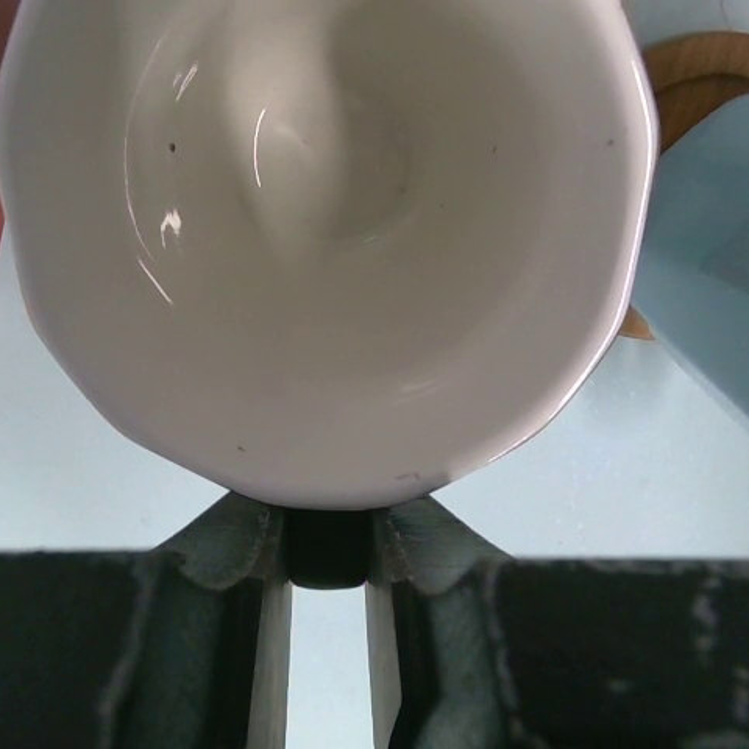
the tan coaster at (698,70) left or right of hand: right
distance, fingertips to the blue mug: 3.7 inches
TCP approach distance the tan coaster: 3.8 inches
